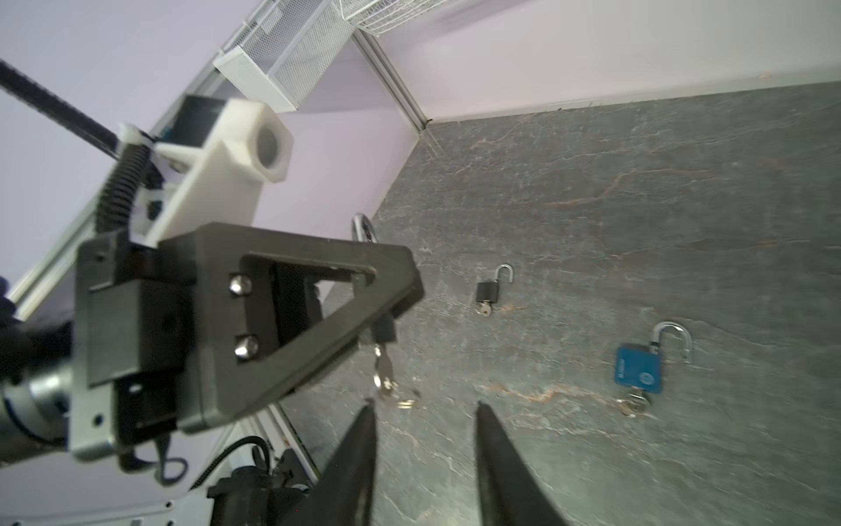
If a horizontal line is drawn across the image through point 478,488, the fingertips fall above it.
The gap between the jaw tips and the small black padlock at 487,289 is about 36.0 cm.
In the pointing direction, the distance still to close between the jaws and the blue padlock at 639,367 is 15.3 cm.
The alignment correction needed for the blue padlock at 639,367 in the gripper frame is 21.8 cm right and 14.3 cm down.
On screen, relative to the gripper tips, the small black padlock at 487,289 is higher.
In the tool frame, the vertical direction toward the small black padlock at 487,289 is down.
